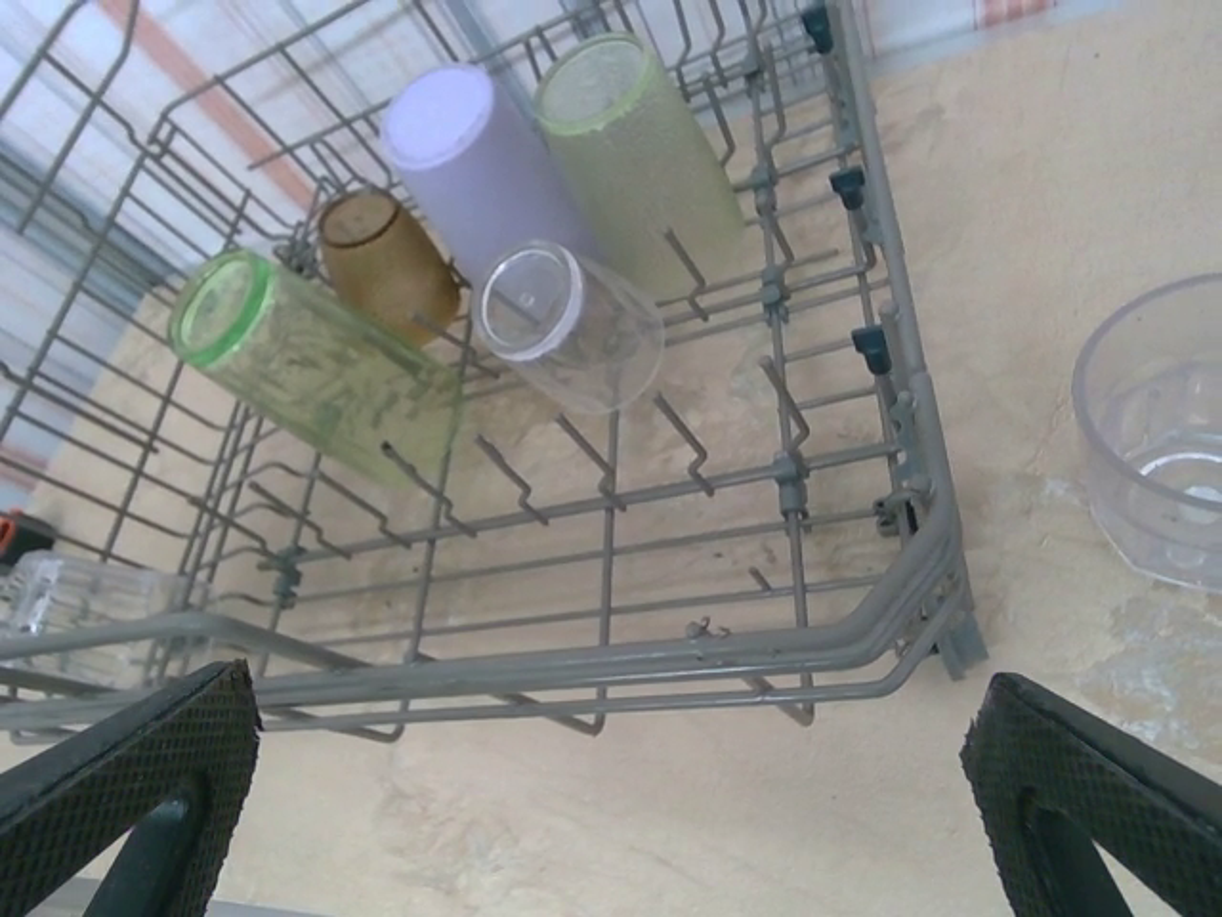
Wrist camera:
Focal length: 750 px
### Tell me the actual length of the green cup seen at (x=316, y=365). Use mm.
154 millimetres or so.

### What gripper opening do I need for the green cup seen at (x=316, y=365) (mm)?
Maybe 67 millimetres.

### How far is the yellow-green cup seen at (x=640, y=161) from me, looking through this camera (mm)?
It's 335 millimetres away.

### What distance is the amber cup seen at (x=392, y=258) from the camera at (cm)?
42.9 centimetres.

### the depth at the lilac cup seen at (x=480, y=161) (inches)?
The depth is 13.5 inches.

